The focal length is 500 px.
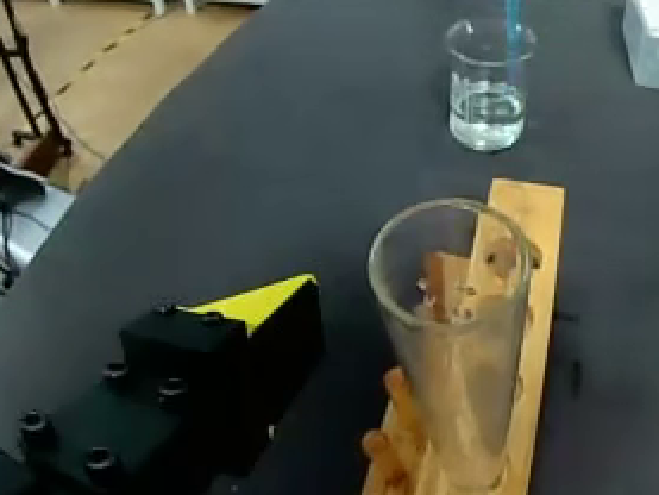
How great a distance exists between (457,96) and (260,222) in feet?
0.552

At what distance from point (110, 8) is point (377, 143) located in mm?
2875

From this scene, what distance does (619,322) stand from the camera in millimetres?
254

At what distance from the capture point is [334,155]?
0.384m

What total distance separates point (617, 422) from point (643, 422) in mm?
14

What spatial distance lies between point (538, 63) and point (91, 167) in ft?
5.374

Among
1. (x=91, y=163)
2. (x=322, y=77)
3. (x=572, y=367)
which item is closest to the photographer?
(x=572, y=367)

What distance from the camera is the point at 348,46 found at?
0.482 meters

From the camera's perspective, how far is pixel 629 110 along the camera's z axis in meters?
0.357

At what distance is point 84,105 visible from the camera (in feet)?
6.344

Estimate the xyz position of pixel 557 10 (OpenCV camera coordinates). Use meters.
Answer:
(0.254, -0.268, 0.481)

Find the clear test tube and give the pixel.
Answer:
(453, 339)

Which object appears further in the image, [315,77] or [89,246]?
[315,77]

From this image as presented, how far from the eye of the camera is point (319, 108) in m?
0.423

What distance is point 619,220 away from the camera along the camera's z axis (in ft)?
0.970

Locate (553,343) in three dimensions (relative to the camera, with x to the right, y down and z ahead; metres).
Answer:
(0.119, 0.058, 0.259)

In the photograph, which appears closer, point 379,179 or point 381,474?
point 381,474

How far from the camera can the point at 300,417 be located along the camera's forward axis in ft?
0.865
